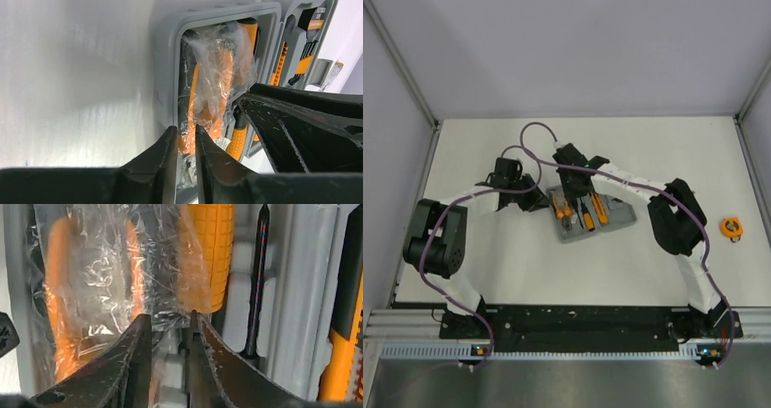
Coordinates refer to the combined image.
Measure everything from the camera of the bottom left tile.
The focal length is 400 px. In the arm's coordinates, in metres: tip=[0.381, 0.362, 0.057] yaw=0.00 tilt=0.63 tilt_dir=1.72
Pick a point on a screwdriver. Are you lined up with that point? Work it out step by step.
Screwdriver: pixel (207, 238)
Spot straight below the gripper: (173, 314)
Offset right in the image ≈ 0.013 m
Offset up in the image ≈ 0.031 m
Image right, in the arm's axes = (cos(yaw), sin(yaw)) = (cos(0.00), sin(0.00)) = (1.000, 0.000)
Image up, in the arm's axes = (-sin(yaw), cos(yaw)) = (0.000, 1.000)
Move = offset right * image right + offset up * image up = 0.013 * (1.000, 0.000) + 0.031 * (0.000, 1.000) = (0.013, 0.031) m
Goal = tip + move = (0.381, 0.362) + (0.013, 0.031) = (0.394, 0.393) m
Distance to move = sqrt(0.013^2 + 0.031^2) = 0.034 m
Lined up (within 0.02 m)? 0.034 >= 0.02, so no
